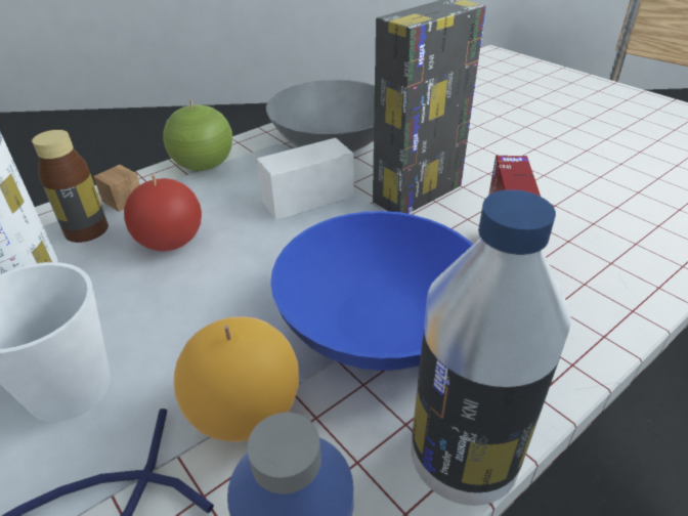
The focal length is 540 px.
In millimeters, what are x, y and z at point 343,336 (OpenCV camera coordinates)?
(0, 61, 421)

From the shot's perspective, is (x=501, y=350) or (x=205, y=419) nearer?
(x=501, y=350)

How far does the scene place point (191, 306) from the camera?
456mm

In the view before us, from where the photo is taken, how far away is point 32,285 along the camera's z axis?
0.37m

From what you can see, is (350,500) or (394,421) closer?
(350,500)

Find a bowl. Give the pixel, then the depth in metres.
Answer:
(363, 285), 0.466 metres

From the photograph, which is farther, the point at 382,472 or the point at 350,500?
the point at 382,472

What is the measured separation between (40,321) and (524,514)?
1.15m

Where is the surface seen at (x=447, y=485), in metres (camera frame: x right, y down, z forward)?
(0.060, 0.133, 0.317)

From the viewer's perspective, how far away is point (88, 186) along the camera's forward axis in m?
0.51

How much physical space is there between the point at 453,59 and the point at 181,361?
1.142 ft

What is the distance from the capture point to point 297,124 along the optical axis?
2.293 ft

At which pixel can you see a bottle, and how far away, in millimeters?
[69,187], 492 millimeters

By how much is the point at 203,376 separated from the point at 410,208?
30.7 centimetres

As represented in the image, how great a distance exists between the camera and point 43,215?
0.57m

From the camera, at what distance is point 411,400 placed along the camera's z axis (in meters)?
0.38

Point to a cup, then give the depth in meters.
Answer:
(28, 314), 0.379 meters

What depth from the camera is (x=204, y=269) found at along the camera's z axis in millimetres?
493

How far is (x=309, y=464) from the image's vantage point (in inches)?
8.55

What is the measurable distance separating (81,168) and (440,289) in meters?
0.38
